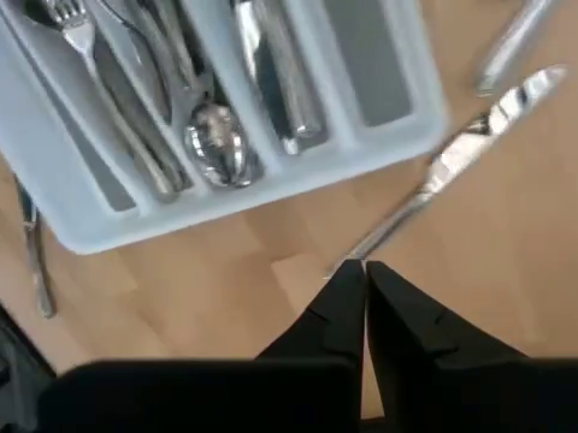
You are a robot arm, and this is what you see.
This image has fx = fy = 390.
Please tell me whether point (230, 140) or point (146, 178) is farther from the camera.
point (146, 178)
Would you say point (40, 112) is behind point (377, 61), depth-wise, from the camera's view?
yep
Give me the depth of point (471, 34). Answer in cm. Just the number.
23.3
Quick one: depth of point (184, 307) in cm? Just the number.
39.1
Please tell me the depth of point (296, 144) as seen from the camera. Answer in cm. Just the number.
28.3
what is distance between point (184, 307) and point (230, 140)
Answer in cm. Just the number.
19.4
